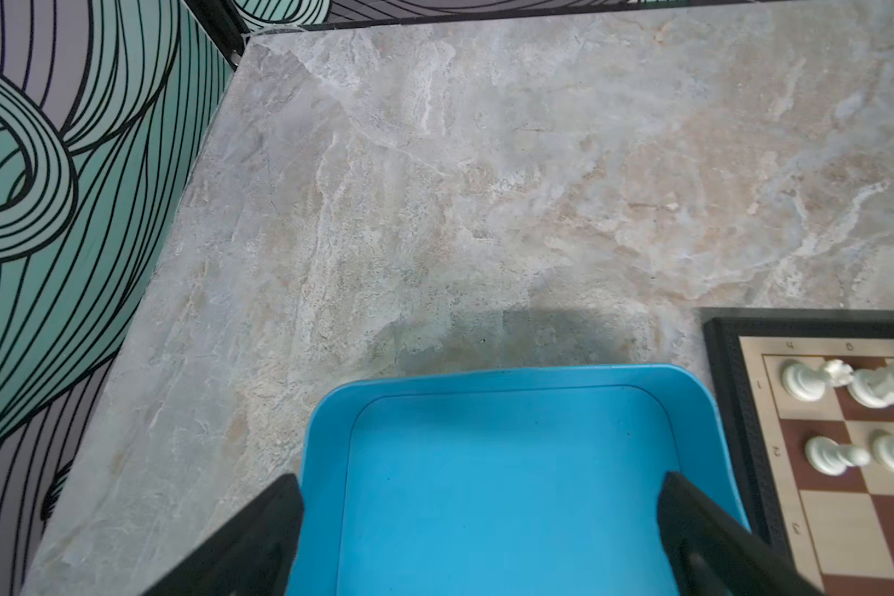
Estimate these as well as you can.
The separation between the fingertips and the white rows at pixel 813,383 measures 19.3 centimeters.
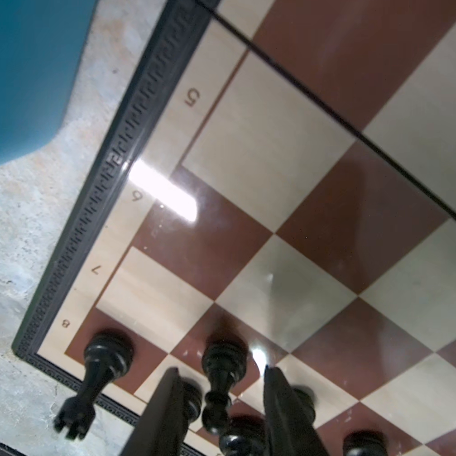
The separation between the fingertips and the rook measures 4.2 centimeters.
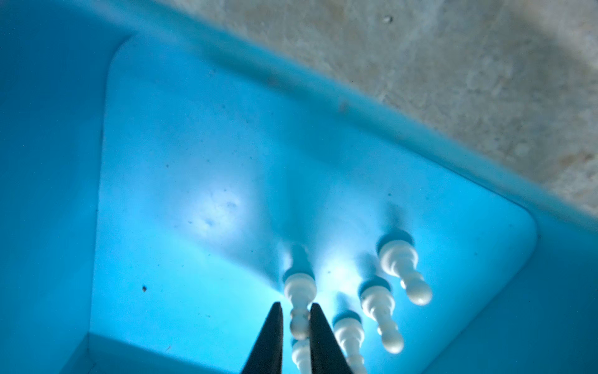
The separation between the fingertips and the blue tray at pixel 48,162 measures 9.8 centimeters.
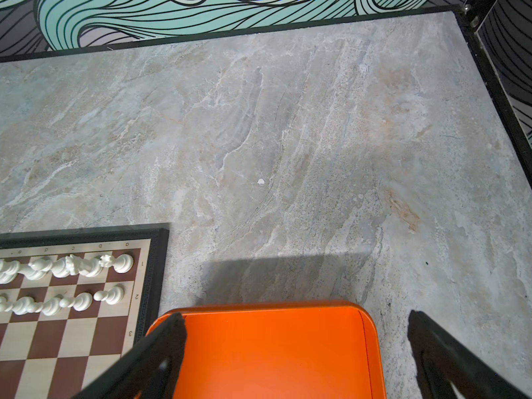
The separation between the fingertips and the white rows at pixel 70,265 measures 24.6 centimeters.
